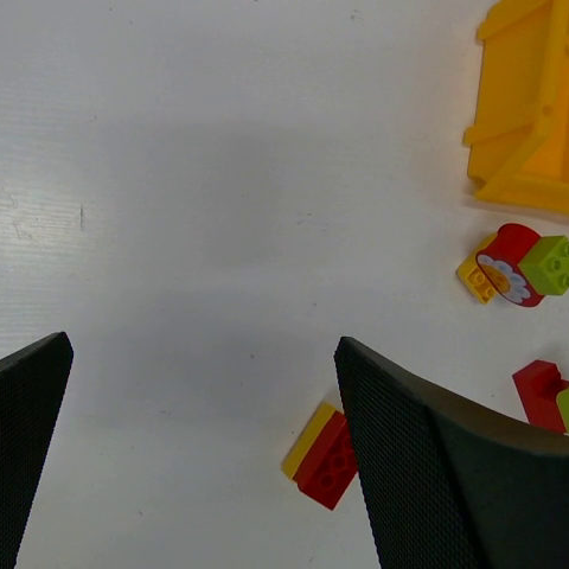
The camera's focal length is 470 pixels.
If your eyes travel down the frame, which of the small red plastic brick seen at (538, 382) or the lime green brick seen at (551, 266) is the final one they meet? the small red plastic brick
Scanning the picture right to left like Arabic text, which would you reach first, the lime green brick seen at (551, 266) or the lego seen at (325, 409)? the lime green brick
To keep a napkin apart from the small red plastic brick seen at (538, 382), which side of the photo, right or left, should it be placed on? left
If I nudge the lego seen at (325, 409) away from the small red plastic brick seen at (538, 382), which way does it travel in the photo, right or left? left
